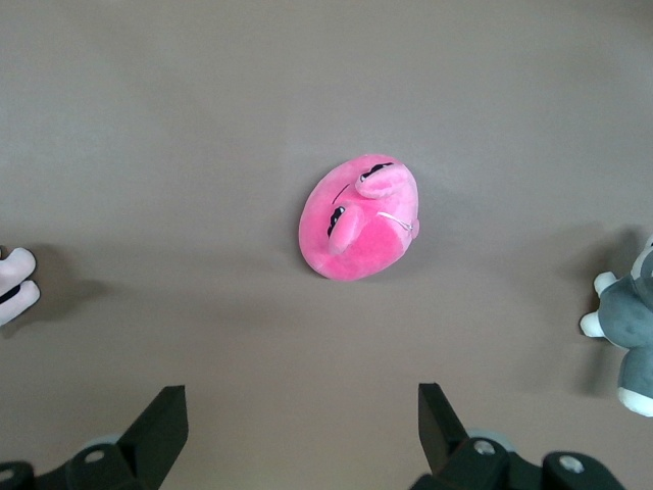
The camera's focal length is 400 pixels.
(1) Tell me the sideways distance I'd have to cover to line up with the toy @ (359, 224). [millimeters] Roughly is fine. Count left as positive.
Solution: -49
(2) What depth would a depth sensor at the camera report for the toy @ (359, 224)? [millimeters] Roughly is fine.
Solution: 461
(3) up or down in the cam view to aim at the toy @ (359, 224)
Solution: up
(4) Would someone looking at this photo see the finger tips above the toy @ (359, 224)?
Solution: no
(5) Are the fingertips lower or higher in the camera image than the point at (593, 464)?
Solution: higher
